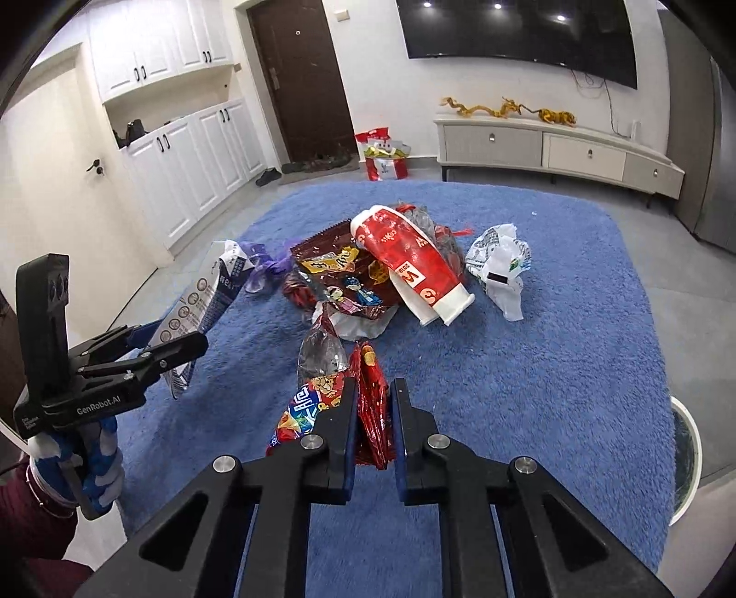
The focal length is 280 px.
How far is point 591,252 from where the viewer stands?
253mm

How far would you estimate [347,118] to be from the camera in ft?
6.994

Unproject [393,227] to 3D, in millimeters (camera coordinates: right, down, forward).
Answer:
(17, -72, 231)

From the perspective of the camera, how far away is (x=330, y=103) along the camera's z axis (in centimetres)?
204.7

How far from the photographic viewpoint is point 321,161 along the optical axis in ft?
7.133

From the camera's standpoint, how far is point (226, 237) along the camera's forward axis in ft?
5.480

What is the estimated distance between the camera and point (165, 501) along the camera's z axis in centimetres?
15.1

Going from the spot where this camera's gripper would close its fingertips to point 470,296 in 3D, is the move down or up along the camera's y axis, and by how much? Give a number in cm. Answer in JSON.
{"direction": "up", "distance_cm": 5.0}

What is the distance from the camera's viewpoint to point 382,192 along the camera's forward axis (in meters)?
0.440

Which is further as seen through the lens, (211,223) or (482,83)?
(211,223)

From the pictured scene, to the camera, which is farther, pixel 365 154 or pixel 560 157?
pixel 365 154

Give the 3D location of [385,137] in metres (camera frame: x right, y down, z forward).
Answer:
(0.072, -1.093, 1.513)

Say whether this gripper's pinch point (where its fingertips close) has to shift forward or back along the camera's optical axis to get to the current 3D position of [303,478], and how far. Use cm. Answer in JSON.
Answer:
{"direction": "back", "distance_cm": 6.5}

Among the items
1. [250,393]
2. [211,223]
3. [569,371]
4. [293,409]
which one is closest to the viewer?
[293,409]

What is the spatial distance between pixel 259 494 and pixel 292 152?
3115 mm

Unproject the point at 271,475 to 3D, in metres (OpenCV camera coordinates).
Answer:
(-0.026, 0.042, 0.061)

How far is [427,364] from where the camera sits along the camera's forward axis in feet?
0.687

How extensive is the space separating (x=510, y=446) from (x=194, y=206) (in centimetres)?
235.9

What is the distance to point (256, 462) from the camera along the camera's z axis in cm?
6.9

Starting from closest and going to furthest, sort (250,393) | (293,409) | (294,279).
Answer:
(293,409) → (250,393) → (294,279)

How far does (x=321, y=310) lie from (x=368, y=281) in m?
0.049

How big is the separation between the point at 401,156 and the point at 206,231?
1544 millimetres

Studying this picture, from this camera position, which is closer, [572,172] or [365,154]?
[572,172]

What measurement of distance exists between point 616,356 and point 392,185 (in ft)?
1.373

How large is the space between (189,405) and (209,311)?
0.111 metres

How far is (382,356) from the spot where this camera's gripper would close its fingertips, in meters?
0.093

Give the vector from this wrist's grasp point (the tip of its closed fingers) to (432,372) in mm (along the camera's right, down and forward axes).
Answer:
(42, 7, 75)
